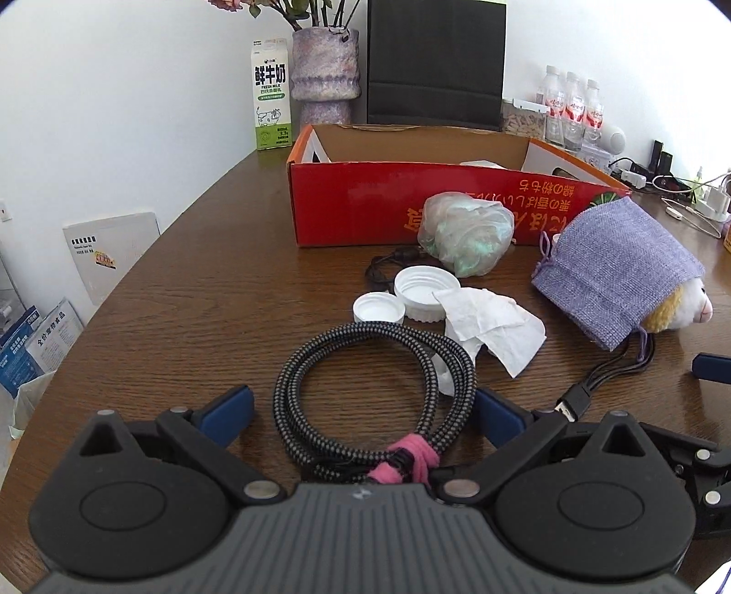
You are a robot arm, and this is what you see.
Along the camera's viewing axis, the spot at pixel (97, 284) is 923 mm out.
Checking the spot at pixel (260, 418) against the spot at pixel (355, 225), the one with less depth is the spot at pixel (260, 418).
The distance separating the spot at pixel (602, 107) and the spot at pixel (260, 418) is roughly 916 mm.
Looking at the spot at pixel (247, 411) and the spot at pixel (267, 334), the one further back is the spot at pixel (267, 334).
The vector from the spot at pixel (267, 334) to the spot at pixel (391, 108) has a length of 536 mm.
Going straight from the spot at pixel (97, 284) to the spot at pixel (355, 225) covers 1128 mm.
